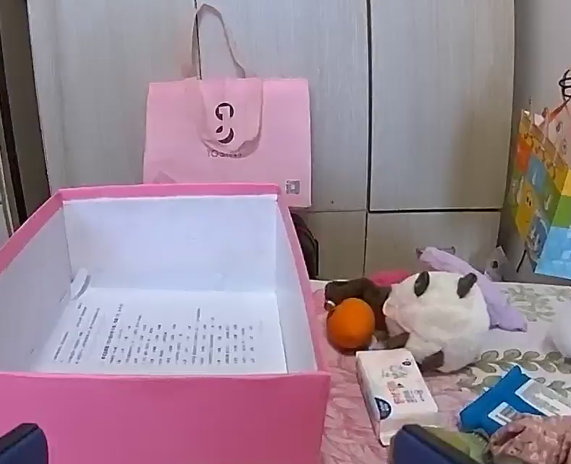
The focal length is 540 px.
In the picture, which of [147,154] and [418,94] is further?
[418,94]

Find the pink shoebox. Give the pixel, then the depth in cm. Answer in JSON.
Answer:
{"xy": [121, 435], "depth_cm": 22.2}

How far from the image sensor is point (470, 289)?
38.8 cm

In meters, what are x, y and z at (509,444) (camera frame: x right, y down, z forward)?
(0.134, 0.118, 0.279)

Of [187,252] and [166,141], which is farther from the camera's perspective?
[166,141]

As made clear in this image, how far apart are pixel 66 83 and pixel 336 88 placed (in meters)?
0.567

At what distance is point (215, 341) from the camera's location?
43.6cm

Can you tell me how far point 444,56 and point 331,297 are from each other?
0.870 meters

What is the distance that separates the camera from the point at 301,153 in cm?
101.4

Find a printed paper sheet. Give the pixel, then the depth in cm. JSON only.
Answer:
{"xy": [164, 338], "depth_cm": 43.7}

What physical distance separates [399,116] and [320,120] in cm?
17.4

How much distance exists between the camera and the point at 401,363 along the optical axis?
1.261 feet

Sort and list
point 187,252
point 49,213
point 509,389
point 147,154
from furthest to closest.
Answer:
point 147,154 → point 187,252 → point 49,213 → point 509,389

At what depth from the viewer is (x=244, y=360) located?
0.411 metres

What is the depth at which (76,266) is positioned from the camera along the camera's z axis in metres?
0.494

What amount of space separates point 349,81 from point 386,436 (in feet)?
2.979

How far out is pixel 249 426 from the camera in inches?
8.84

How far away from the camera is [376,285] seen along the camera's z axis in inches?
17.73

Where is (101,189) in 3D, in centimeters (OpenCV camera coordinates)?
(-16.5, -4.1, 47.1)
